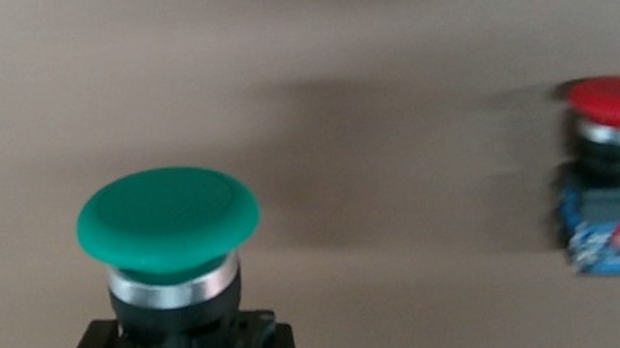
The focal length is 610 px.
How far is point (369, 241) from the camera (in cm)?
29.7
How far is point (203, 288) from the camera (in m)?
0.127
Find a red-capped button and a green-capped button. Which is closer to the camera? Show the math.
Red-capped button: at (616, 99), depth ≈ 23.3 cm
Green-capped button: at (164, 221), depth ≈ 12.7 cm
Compare the depths: 12.7 < 23.3
Closer: green-capped button
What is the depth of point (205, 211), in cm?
13.0
